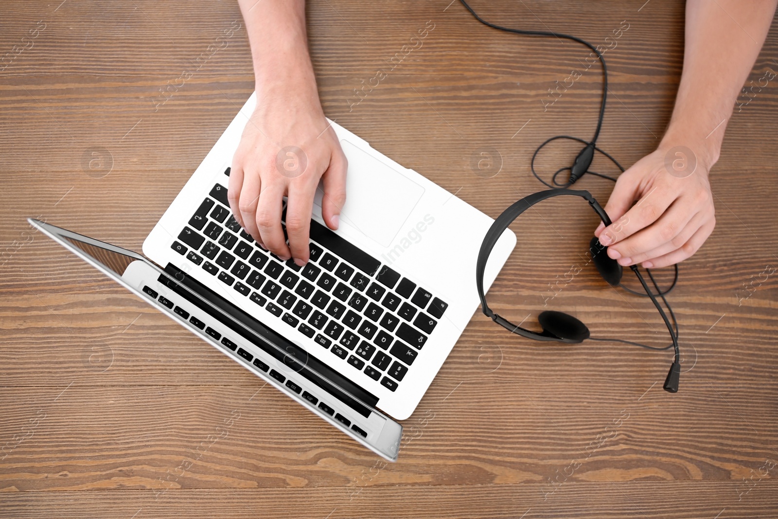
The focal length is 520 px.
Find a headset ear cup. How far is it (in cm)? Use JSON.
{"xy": [605, 263], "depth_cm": 54.7}
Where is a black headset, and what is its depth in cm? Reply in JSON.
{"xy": [562, 320], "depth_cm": 53.4}
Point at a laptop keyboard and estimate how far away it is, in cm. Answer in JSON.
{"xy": [321, 292], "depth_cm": 52.8}
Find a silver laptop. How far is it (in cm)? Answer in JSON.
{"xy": [325, 303], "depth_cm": 52.6}
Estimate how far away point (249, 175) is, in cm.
52.1
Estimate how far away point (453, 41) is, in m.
0.59
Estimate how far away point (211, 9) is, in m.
0.60
